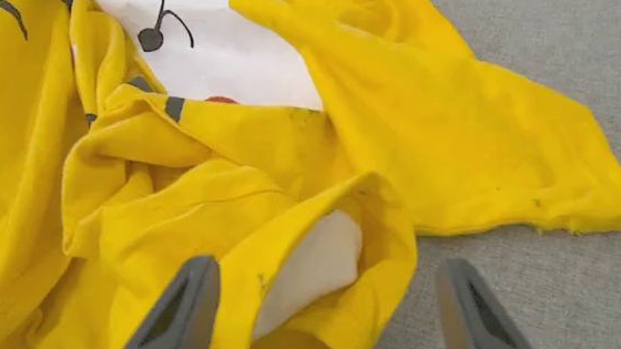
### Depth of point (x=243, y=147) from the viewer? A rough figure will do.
Along the camera's viewing axis, point (x=243, y=147) is 22 centimeters out.

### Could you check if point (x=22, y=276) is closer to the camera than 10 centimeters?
No

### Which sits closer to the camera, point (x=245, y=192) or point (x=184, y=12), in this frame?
In the comparison between point (x=245, y=192) and point (x=184, y=12), the closer to the camera is point (x=245, y=192).

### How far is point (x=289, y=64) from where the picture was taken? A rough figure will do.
The estimated depth of point (x=289, y=64) from the camera is 27 centimeters.

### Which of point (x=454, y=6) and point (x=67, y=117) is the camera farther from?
Between point (x=67, y=117) and point (x=454, y=6), the one that lies farther from the camera is point (x=454, y=6).

